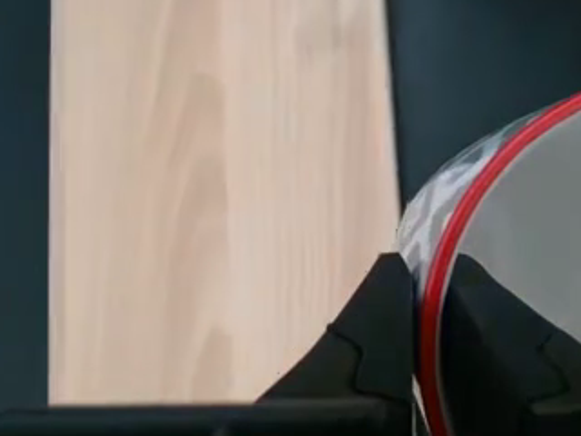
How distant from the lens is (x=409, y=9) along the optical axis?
35.4cm

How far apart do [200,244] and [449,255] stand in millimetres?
252

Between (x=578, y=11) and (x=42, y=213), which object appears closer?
(x=578, y=11)

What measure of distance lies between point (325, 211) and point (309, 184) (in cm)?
1.7

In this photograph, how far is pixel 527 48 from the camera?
1.097 feet

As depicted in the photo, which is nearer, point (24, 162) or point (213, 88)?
point (213, 88)

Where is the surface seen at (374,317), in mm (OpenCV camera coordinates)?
(11, 13, 78)

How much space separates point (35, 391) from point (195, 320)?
0.449 feet

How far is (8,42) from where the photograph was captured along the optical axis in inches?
16.55

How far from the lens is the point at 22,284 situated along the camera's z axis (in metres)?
0.404

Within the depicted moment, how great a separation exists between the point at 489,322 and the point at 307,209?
9.56 inches

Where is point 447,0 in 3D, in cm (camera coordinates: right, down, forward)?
(9.7, -13.5, 34.8)

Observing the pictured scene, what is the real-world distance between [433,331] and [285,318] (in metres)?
0.227

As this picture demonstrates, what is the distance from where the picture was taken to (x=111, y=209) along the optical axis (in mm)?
346

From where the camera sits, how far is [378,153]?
0.309 metres

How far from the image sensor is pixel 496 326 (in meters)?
0.073

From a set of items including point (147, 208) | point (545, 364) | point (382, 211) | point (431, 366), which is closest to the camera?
point (545, 364)

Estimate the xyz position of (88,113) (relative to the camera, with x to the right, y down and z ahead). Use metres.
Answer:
(-0.115, -0.061, 0.353)

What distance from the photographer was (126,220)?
1.125ft

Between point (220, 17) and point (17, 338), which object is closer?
point (220, 17)

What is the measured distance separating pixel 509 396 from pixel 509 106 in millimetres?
306

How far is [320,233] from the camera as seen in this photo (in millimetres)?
313

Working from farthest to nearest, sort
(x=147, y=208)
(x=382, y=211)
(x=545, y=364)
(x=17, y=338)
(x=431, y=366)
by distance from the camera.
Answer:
(x=17, y=338), (x=147, y=208), (x=382, y=211), (x=431, y=366), (x=545, y=364)
